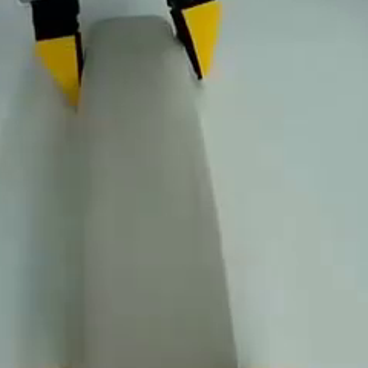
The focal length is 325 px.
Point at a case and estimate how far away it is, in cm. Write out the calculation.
Location: (144, 256)
Edge pixels: (84, 254), (222, 252)
Span in the image = √((222 − 84)² + (254 − 252)²) = 138 px
Physical span ≈ 4.9 cm
Distance from the camera = focal length × physical span ÷ span in the image = 325 × 4.9 ÷ 138 = 11.5 cm
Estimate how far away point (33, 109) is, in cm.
18.0
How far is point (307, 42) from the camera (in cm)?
20.8
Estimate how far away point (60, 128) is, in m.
0.173
